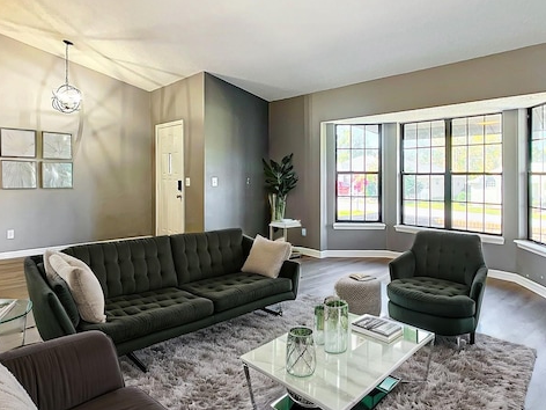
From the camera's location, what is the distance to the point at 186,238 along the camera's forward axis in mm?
3852

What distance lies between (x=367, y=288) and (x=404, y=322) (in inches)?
16.3

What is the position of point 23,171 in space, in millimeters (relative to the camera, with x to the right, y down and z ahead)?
(-3906, -539, 6415)

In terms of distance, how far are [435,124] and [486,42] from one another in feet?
6.09

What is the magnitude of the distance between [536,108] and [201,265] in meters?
4.34

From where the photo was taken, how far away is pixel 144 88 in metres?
7.40

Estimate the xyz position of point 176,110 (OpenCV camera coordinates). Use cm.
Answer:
(-163, -162, 668)

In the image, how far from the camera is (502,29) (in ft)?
11.8

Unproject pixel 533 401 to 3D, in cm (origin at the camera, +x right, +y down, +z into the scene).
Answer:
(158, 118, 233)

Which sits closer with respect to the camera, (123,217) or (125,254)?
(125,254)

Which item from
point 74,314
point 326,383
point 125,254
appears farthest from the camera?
point 125,254

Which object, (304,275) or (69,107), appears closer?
(304,275)

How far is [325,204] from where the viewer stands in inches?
252

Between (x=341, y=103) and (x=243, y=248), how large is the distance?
3.03m

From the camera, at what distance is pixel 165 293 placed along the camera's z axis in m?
3.35

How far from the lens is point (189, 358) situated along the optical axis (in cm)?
298

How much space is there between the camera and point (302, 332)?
82.6 inches

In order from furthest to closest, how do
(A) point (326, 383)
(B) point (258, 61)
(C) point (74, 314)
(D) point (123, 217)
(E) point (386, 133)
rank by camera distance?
(D) point (123, 217) → (E) point (386, 133) → (B) point (258, 61) → (C) point (74, 314) → (A) point (326, 383)

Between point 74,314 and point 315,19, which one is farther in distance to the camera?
point 315,19

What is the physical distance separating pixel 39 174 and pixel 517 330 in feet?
22.8

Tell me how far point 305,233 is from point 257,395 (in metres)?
4.25

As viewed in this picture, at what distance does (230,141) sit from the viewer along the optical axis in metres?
6.36

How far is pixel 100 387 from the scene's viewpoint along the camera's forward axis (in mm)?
1843
